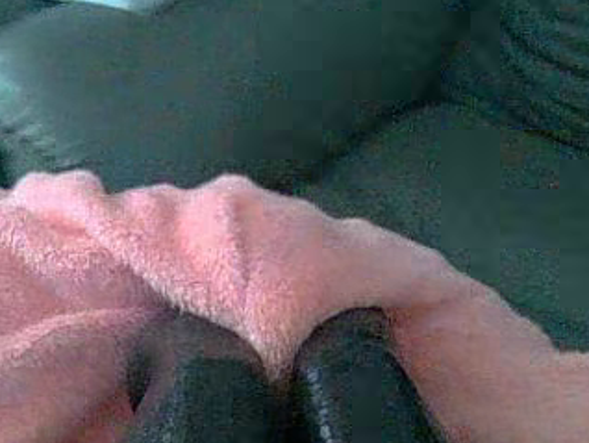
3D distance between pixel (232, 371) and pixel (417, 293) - 41 mm.
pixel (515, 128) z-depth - 822 mm.
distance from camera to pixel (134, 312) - 101 mm.
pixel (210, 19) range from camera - 621 mm.
